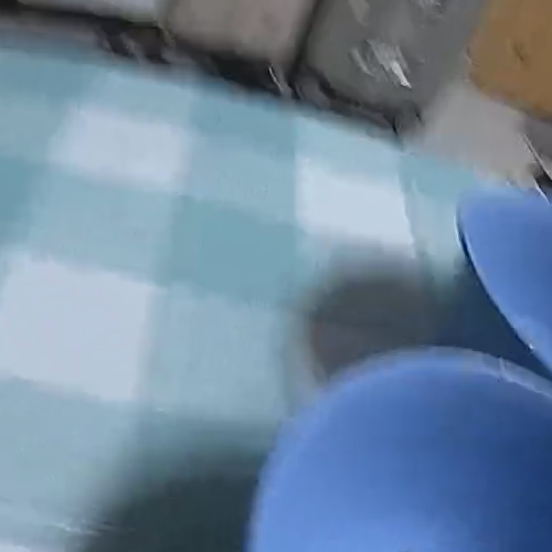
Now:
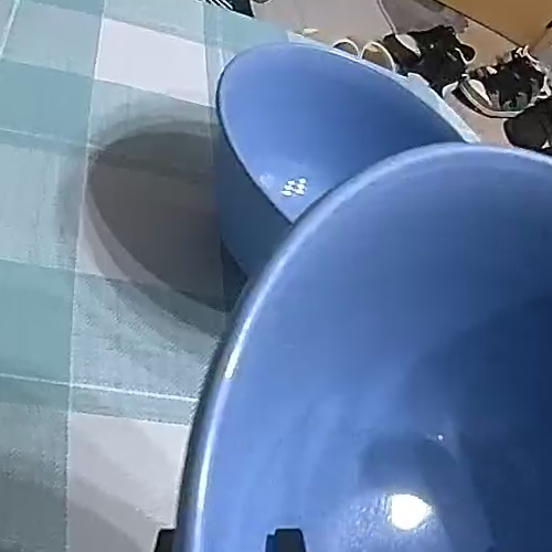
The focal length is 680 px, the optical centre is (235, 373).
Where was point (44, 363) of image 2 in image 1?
hidden
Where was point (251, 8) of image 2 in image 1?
[403, 143]
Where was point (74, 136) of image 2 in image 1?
[280, 286]
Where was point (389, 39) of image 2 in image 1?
[538, 174]
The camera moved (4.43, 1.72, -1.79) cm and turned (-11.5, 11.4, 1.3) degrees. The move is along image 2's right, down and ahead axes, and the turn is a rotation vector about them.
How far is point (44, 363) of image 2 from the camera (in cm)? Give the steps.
In image 1: hidden, so can't triangulate
Depth by eye ≈ 28.5 cm
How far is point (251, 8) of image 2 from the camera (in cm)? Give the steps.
In image 1: (403, 143)
Lens distortion: too large to triangulate
Depth by eye ≈ 137.3 cm
